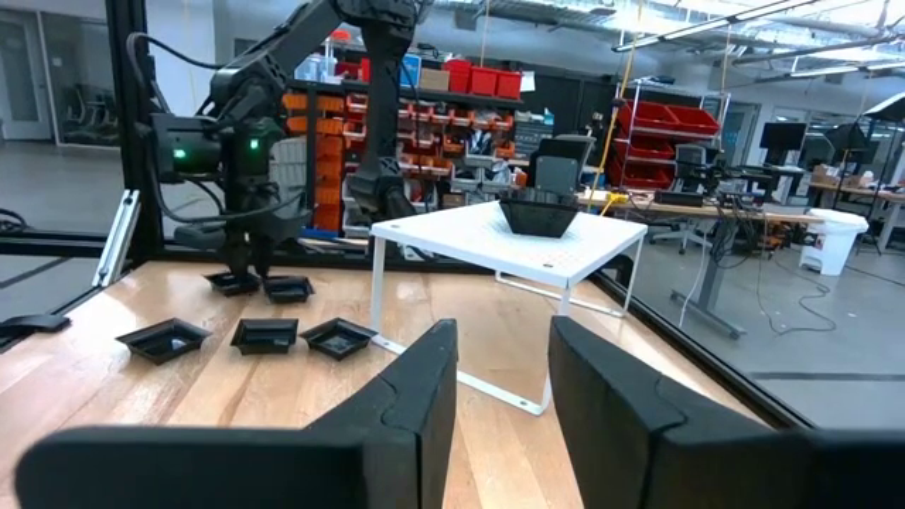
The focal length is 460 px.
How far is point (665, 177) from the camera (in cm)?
350.1
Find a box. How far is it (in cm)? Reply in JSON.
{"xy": [434, 78], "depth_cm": 211.4}
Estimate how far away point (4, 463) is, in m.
0.30
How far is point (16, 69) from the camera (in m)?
3.92
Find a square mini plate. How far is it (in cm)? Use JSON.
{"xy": [265, 337], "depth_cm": 47.9}
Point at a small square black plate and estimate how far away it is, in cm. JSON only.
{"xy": [171, 338], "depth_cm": 46.5}
